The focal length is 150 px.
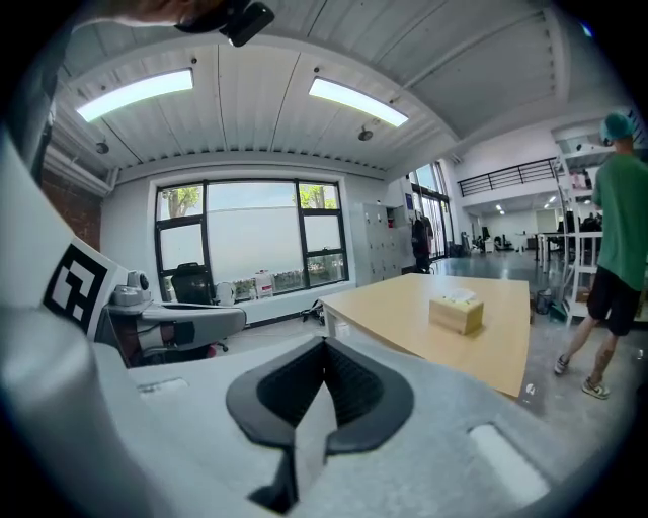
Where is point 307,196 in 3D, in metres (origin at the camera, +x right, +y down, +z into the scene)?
(-0.370, -1.255, 2.843)

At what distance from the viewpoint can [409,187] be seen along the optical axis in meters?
3.78

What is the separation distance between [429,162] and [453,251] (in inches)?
146.05

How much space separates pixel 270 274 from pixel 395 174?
3.35 m

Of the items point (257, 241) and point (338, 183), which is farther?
point (338, 183)

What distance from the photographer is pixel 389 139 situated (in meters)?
2.06

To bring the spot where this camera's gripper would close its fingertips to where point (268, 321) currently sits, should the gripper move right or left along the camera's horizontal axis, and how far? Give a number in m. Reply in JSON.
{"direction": "left", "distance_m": 0.930}

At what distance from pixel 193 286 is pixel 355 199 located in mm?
3153

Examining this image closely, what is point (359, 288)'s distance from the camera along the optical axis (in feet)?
3.65

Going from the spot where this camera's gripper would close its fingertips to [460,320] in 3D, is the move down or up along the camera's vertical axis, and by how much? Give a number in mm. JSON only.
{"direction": "down", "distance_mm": 127}

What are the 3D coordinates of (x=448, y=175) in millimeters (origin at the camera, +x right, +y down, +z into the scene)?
(4567, -3220, 4419)

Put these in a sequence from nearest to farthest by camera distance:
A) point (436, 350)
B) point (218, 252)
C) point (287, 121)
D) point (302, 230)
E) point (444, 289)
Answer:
point (436, 350)
point (444, 289)
point (287, 121)
point (218, 252)
point (302, 230)

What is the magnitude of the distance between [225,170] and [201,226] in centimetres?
96.0

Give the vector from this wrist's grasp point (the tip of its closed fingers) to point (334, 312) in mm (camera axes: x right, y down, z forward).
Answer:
(54, 234, 730)

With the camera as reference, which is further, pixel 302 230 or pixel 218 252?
pixel 302 230

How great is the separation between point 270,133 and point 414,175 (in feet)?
14.53

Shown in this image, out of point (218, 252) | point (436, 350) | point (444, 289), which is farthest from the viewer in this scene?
point (218, 252)

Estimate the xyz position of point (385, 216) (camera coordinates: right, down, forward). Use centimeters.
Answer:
(111.0, -85.2, 272.5)

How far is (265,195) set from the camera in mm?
2504

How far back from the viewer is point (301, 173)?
99.25 inches

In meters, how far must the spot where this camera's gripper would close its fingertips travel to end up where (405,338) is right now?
0.47

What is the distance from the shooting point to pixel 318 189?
295.0 cm

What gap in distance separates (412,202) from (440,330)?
14.298ft

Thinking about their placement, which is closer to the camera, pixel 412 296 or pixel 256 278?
pixel 412 296

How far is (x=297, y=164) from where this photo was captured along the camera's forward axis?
2367 millimetres

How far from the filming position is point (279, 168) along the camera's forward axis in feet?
7.58

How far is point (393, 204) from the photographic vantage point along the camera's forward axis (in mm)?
3460
